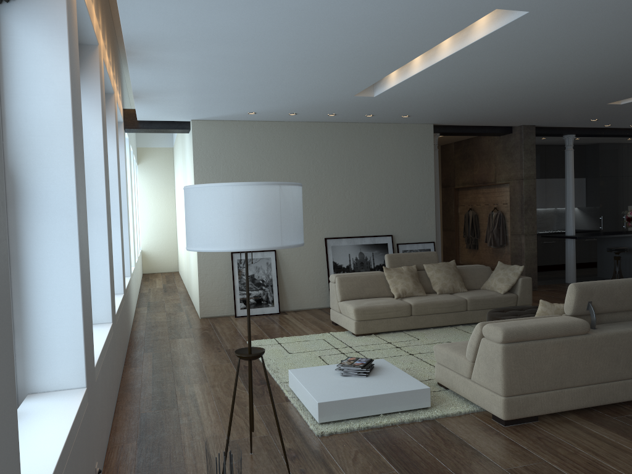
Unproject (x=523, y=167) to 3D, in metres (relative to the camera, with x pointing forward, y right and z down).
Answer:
(9.85, 3.73, -1.25)

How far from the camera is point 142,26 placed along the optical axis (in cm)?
412

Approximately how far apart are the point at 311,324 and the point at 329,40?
13.6 feet

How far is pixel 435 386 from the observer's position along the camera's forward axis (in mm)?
4736

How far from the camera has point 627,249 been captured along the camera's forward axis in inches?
407

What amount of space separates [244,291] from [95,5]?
16.0 ft

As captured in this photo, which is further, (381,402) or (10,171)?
(381,402)

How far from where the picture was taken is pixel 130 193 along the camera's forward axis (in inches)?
390

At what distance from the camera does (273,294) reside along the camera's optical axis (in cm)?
848

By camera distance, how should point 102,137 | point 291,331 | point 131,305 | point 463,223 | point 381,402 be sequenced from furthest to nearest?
point 463,223, point 131,305, point 291,331, point 102,137, point 381,402

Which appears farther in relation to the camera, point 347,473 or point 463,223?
point 463,223

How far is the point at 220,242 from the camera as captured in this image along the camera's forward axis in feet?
9.64

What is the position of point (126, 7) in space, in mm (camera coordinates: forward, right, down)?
(3740, -1293, -1571)

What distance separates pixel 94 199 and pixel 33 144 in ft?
6.08

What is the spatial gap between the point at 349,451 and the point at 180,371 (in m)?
2.52

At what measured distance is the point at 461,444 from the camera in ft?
11.8

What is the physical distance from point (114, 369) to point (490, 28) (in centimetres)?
424

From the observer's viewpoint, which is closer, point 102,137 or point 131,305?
point 102,137

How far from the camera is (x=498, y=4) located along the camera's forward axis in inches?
154

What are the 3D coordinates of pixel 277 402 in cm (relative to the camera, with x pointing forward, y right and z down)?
(452, -32, 136)

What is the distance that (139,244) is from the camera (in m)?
13.7

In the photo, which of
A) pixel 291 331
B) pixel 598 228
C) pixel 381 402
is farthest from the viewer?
pixel 598 228

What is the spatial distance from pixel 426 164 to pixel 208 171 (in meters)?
3.67
